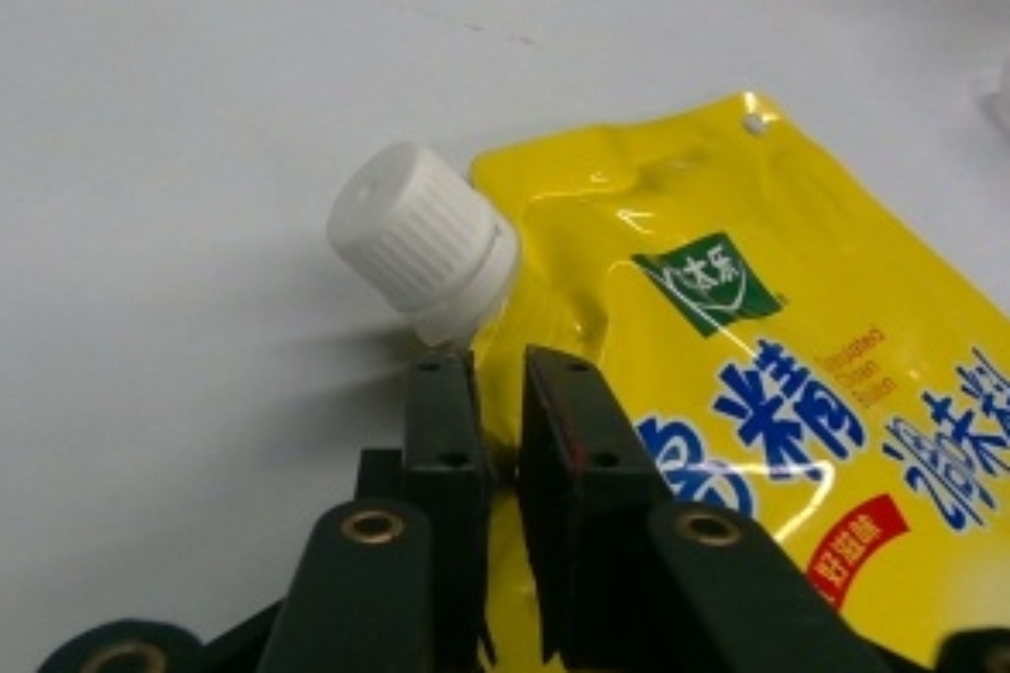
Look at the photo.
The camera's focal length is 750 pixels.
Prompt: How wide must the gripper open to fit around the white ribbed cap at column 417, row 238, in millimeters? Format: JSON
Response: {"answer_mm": 17}

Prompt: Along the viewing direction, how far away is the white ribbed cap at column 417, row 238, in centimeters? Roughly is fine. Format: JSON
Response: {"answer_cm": 9}

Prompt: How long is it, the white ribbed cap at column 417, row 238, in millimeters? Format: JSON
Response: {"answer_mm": 26}

